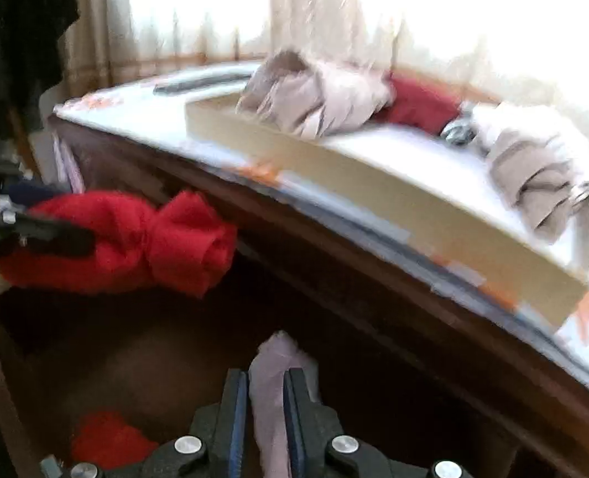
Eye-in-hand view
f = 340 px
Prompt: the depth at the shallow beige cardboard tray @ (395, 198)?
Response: 14.3 centimetres

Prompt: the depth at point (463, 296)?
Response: 11.7 centimetres

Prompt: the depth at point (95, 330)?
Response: 27.3 centimetres

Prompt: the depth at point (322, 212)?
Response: 15.5 centimetres

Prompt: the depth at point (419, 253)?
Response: 13.1 centimetres

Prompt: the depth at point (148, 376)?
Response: 24.2 centimetres

